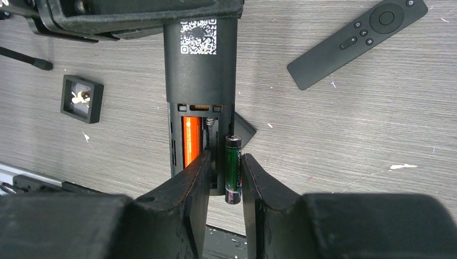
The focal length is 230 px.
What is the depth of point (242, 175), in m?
0.126
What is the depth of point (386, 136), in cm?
28.1
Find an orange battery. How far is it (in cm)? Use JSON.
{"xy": [191, 121], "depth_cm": 13.2}
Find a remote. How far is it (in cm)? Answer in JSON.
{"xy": [394, 13], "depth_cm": 25.1}
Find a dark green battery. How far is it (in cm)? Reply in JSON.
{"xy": [232, 140], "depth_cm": 13.5}
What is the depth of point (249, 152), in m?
0.337
